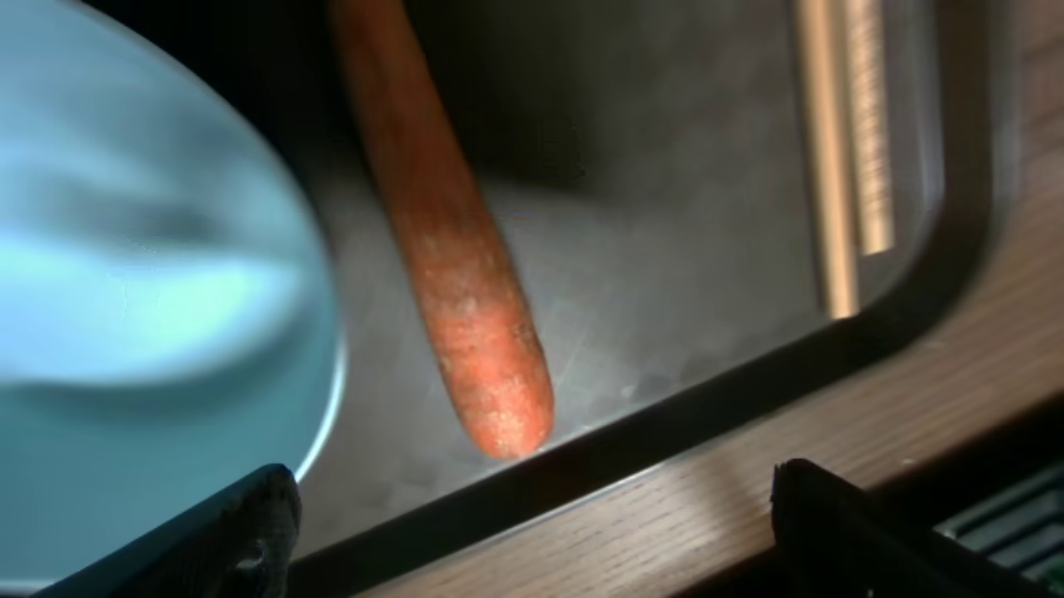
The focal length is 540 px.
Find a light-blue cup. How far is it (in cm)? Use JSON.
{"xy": [120, 450], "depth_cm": 14.4}
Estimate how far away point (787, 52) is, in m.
0.148
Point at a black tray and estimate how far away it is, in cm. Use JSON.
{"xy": [622, 100], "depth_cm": 14.5}
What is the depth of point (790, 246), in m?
0.170
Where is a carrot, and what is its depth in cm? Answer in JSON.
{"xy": [467, 289], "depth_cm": 12.7}
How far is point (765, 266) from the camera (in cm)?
17.1
